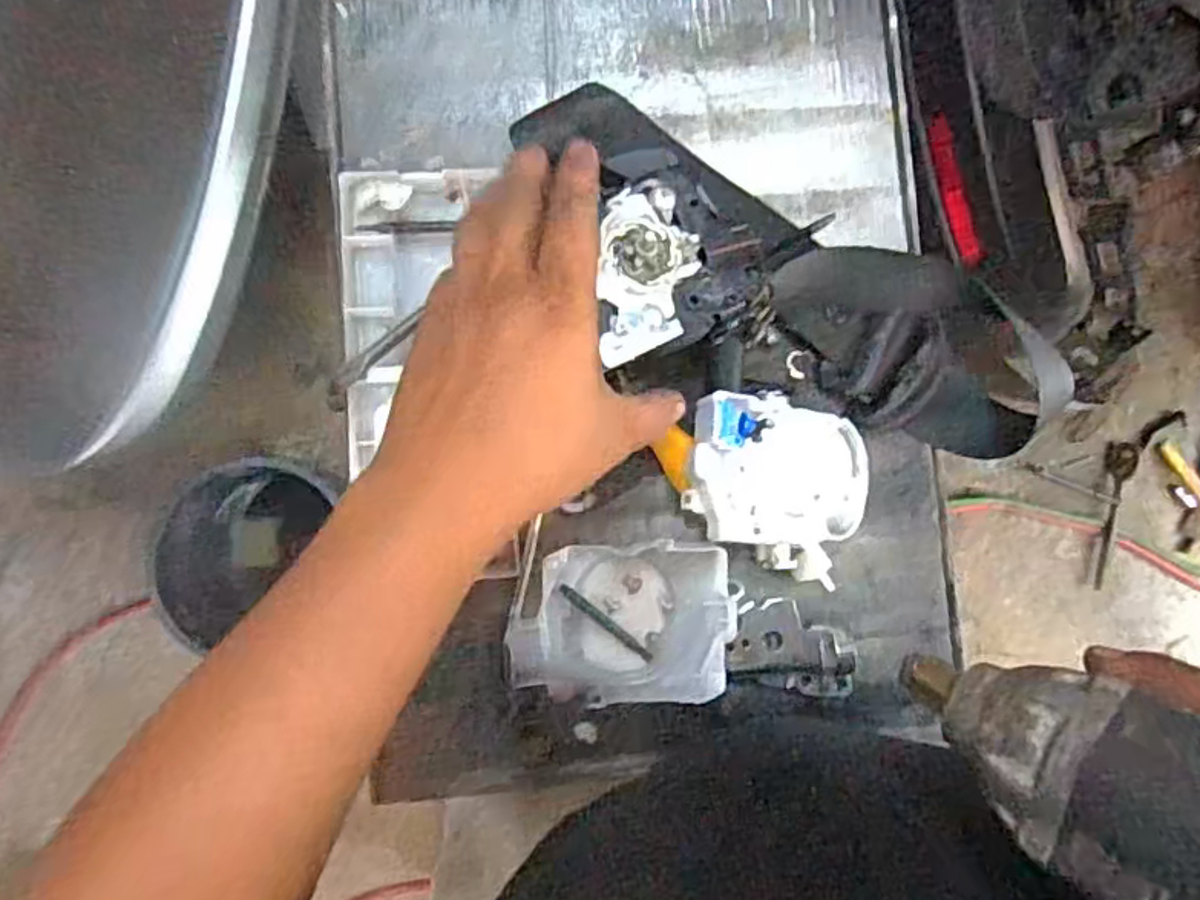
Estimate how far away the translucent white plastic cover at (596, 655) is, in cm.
45.9
